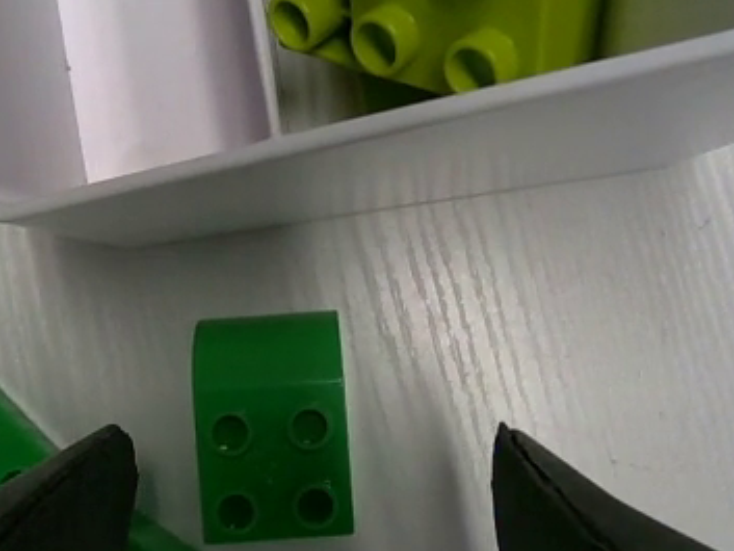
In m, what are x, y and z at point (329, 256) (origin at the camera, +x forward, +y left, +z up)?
(0.188, 0.009, 0.004)

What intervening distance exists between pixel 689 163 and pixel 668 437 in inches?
2.52

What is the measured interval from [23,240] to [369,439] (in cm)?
9.1

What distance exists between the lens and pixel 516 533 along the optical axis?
0.126 metres

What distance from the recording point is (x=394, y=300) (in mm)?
188

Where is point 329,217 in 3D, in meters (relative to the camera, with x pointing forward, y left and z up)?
(0.182, 0.008, 0.012)

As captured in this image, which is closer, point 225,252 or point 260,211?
point 260,211

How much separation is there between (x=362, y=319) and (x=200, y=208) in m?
0.063

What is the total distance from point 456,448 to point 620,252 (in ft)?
0.194

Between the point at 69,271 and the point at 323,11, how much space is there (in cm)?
9.4

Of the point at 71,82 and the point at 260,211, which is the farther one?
the point at 71,82

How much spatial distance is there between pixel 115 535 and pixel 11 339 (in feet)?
0.227

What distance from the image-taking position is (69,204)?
4.27 inches

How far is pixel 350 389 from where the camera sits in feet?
0.610

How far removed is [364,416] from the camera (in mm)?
185

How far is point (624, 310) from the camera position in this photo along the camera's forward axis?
0.191 meters

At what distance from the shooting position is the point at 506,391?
18.8 cm

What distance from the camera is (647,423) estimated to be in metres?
0.189

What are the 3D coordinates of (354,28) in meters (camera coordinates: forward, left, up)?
(0.119, 0.002, 0.035)

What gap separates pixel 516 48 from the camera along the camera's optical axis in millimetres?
109

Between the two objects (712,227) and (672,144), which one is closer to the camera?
(672,144)
